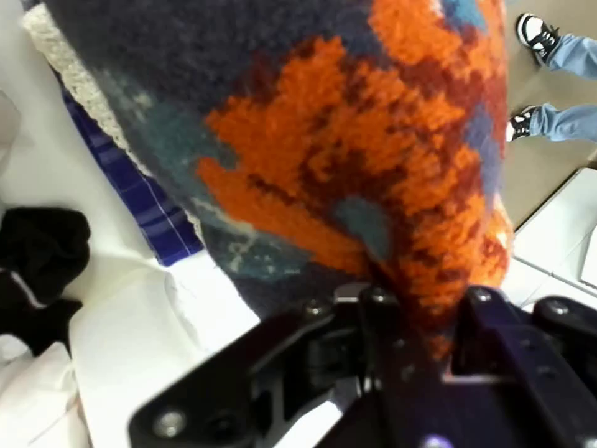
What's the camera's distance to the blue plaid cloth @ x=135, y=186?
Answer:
36.8 centimeters
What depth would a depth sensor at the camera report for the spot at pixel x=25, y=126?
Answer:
33.5 centimeters
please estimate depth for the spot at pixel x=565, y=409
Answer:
7.5 centimeters
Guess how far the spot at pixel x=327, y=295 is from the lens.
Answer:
14.9 centimeters
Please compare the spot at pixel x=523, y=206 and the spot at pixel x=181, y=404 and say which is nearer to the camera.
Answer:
the spot at pixel x=181, y=404
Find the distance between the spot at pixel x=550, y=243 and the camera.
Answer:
219.5 centimeters
